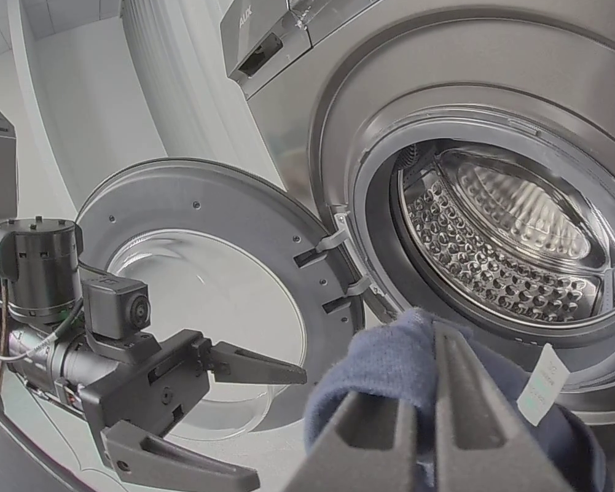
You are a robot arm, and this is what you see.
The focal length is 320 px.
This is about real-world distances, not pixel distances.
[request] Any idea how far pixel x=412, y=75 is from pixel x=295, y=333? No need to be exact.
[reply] 372 mm
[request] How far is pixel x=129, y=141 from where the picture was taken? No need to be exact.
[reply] 3172 mm
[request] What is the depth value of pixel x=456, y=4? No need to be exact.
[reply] 134 mm
